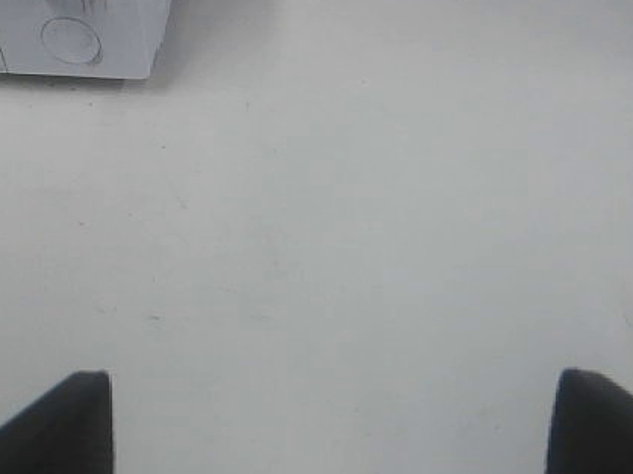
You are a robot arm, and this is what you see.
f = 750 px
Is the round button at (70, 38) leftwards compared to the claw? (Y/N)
Y
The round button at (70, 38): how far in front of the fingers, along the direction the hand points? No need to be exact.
about 0.39 metres
